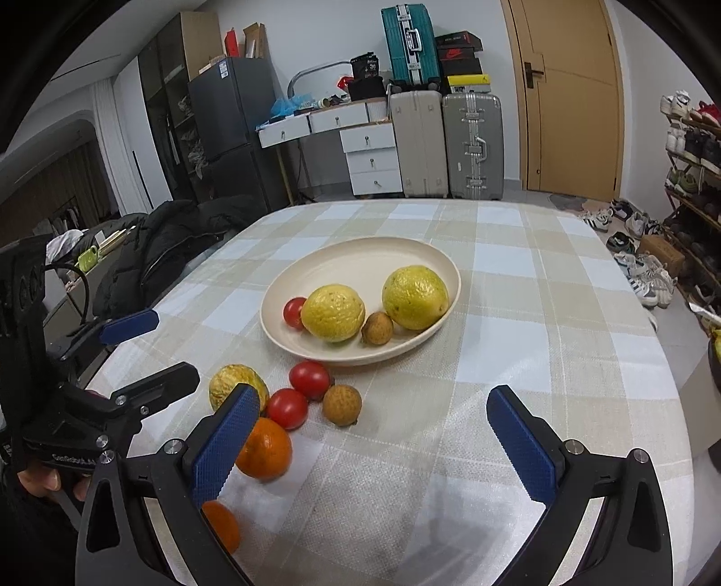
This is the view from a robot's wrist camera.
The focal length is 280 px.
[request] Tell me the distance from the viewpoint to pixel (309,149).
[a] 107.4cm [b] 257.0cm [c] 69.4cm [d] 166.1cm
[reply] [b]
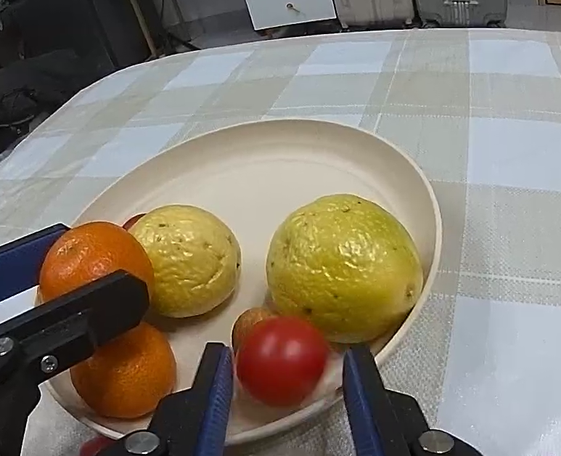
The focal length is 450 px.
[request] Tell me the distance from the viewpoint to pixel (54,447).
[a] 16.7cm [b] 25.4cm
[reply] [a]
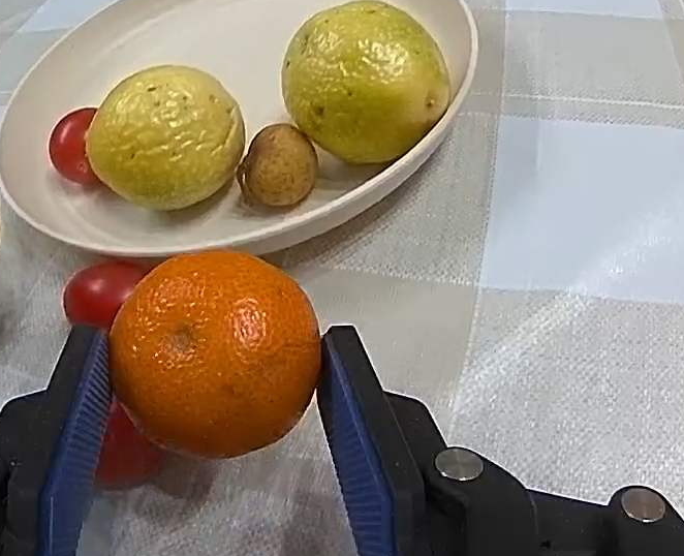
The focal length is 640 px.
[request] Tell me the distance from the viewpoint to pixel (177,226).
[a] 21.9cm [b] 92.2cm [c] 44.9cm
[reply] [a]
